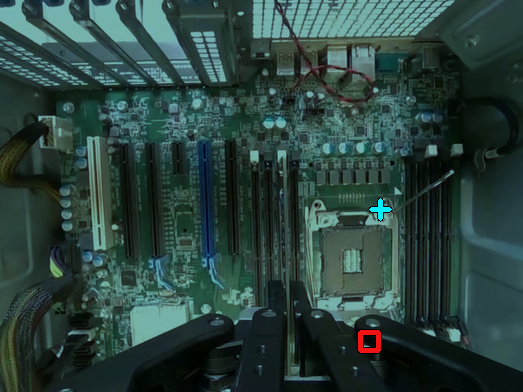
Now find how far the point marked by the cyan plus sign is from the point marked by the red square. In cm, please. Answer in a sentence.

The straight-line distance between the point marked by the red square and the point marked by the cyan plus sign is 17.8 cm.

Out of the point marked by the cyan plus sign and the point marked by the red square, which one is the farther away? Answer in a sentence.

Out of the point marked by the cyan plus sign and the point marked by the red square, the one further from the camera is the point marked by the cyan plus sign.

